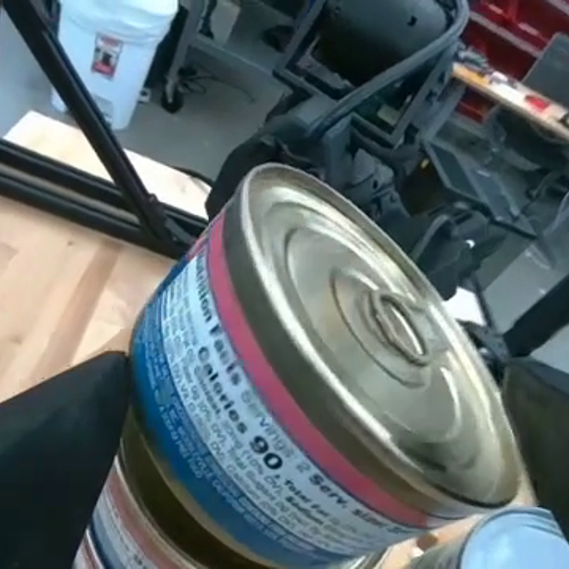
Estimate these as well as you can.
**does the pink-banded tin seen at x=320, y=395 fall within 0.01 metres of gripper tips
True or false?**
False.

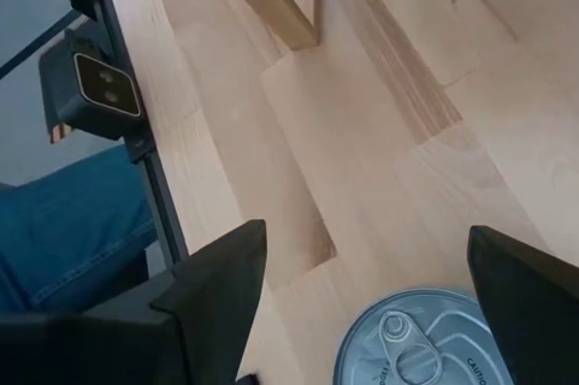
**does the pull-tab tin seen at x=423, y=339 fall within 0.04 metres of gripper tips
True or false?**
False.

